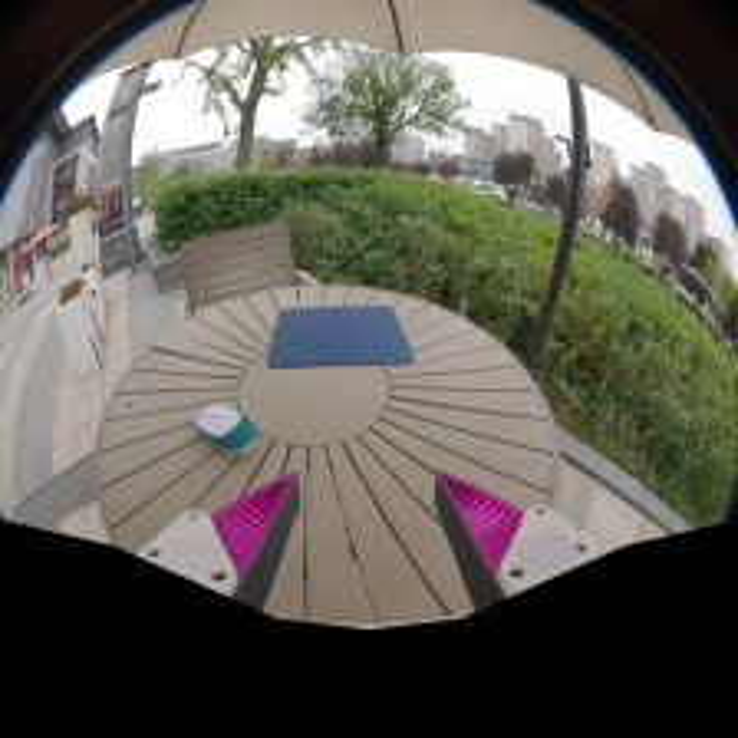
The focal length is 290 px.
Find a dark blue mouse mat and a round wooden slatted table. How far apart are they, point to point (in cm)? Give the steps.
Dark blue mouse mat: pixel (340, 337), depth: about 53.7 cm
Round wooden slatted table: pixel (397, 429), depth: about 37.6 cm
Difference in the image plane: about 16.5 cm
Depth difference = 53.7 - 37.6 = 16.1 cm
Distance = sqrt(difference in the image plane^2 + depth difference^2) = sqrt(16.5^2 + 16.1^2) = 23.1 cm
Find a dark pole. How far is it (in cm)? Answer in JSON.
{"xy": [565, 248], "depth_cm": 63.4}
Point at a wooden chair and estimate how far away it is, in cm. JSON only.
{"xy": [238, 258], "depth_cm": 99.5}
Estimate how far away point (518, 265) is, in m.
1.43
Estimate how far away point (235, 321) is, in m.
0.57
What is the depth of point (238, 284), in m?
1.02
